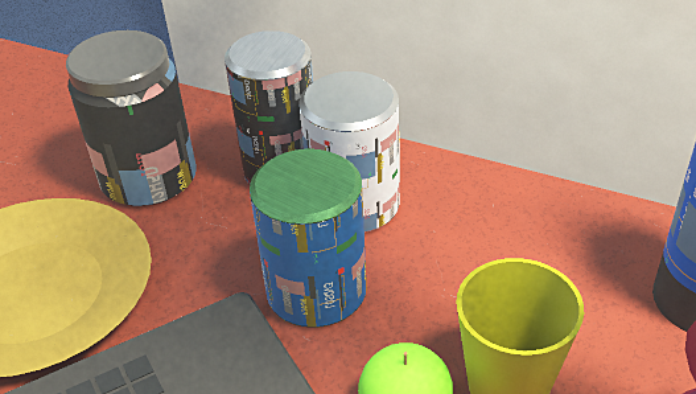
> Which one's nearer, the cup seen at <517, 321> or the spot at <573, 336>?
The spot at <573, 336>.
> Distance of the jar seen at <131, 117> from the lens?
Around 65.4 cm.
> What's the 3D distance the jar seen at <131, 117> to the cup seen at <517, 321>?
Around 32.3 cm.
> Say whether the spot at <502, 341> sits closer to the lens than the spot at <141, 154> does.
Yes.
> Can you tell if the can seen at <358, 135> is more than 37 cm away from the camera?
Yes.
